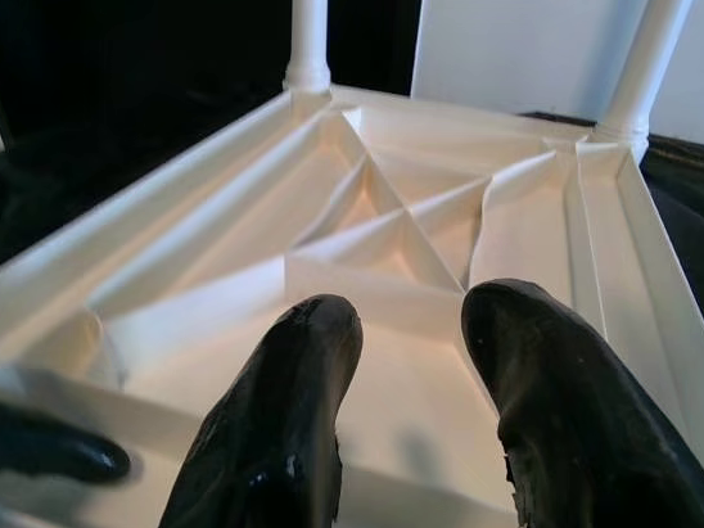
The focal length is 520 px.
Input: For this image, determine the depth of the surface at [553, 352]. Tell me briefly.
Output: 7.2 cm or so.
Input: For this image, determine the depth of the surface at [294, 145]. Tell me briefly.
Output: 42.9 cm or so.
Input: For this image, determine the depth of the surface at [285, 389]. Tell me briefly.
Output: 6.9 cm or so.
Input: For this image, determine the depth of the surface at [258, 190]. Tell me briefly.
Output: 35.7 cm or so.
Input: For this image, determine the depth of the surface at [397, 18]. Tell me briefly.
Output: 64.0 cm or so.
